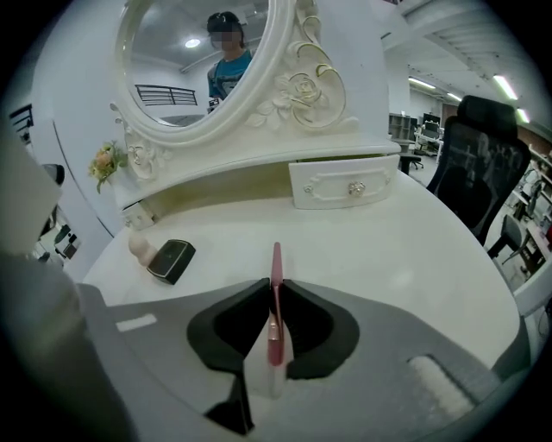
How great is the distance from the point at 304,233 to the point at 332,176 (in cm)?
8.5

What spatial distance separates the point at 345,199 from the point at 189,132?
1.195ft

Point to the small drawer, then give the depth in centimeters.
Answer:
(345, 186), 16.4 centimeters

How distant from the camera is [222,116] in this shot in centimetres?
22.8

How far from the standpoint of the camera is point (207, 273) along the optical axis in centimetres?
14.8

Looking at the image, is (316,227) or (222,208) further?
(222,208)

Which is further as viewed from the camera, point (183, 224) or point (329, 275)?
point (183, 224)

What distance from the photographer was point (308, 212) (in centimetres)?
20.0

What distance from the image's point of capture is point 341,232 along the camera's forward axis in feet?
0.51

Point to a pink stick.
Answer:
(276, 259)

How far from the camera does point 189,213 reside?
288 mm

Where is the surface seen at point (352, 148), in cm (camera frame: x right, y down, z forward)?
(10.2, -8.9, 14.7)

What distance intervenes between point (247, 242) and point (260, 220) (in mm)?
46

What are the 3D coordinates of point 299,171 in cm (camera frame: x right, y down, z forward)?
(3.3, -6.1, 17.0)

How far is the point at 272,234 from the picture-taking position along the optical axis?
0.592 feet

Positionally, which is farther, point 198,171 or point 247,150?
point 247,150

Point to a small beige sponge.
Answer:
[138, 249]

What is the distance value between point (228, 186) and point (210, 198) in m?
0.06

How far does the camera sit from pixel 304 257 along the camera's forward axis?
0.14 metres

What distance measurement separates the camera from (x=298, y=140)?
25.5cm
